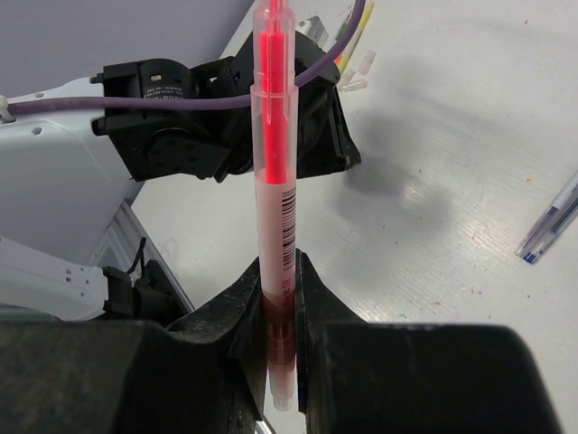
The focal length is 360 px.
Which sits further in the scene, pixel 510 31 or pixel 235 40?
pixel 235 40

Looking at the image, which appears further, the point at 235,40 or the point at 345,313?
the point at 235,40

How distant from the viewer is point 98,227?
772 mm

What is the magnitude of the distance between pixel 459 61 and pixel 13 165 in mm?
448

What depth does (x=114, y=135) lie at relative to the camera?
229mm

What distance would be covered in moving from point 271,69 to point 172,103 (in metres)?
0.182

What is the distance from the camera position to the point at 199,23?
26.46 inches

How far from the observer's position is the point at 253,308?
85 mm

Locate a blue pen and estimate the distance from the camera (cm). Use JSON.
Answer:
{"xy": [549, 221], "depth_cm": 32.6}

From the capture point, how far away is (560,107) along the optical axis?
345 millimetres

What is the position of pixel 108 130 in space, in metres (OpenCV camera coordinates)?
(-0.120, -0.054, 0.226)

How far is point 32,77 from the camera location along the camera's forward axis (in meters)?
0.560

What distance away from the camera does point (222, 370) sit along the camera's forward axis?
1.92 inches

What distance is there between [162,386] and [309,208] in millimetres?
456

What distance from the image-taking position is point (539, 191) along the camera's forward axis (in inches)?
13.27

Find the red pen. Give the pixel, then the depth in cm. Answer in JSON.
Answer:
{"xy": [275, 136], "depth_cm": 8.0}

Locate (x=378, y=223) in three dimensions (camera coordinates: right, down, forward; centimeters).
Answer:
(9.9, 1.0, 42.4)

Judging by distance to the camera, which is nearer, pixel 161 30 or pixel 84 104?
pixel 84 104

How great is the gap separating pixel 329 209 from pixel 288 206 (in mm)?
384

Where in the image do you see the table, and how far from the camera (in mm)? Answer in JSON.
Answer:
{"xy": [433, 181], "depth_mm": 398}
